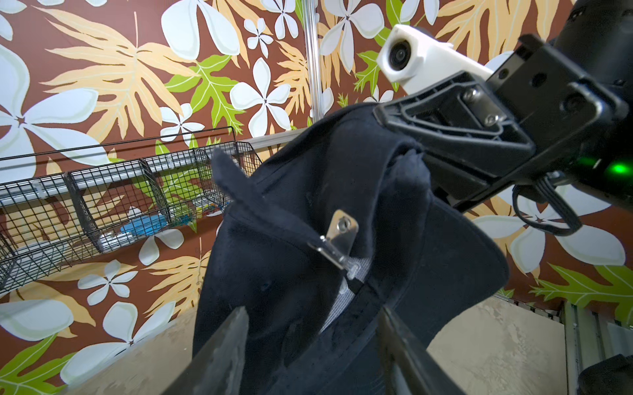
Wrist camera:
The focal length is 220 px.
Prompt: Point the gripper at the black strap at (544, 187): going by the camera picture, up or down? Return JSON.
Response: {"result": "up"}

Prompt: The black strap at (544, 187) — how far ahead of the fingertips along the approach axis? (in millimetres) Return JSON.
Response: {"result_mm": 64}

